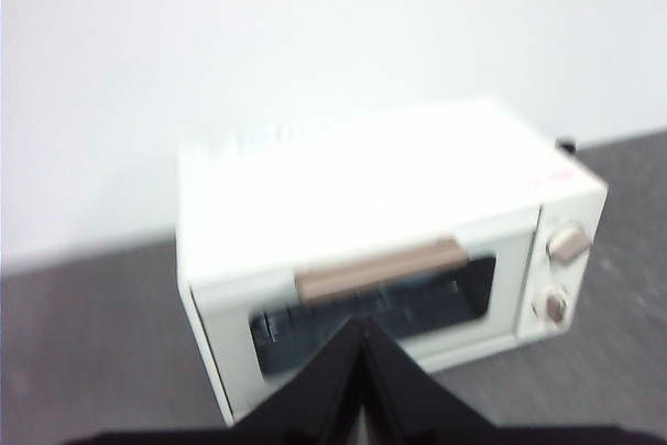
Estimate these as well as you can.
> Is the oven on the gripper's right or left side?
right
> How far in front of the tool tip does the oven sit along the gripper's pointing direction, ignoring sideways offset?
10 inches
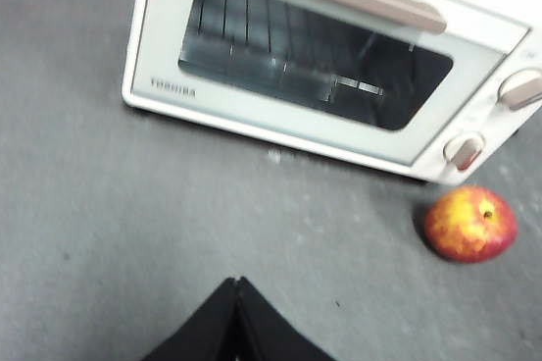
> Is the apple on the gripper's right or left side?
right
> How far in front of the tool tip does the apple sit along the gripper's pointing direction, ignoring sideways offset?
11 inches
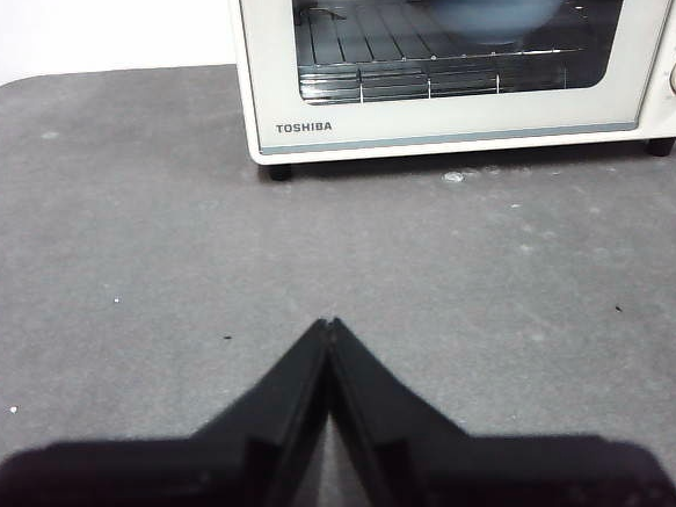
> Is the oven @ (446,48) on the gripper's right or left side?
right
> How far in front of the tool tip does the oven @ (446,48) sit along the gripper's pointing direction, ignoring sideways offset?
11 inches
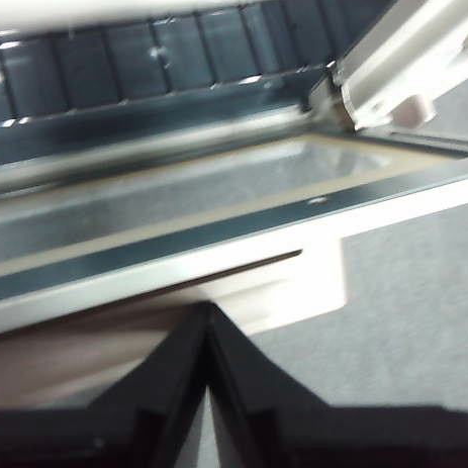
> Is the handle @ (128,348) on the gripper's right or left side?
left
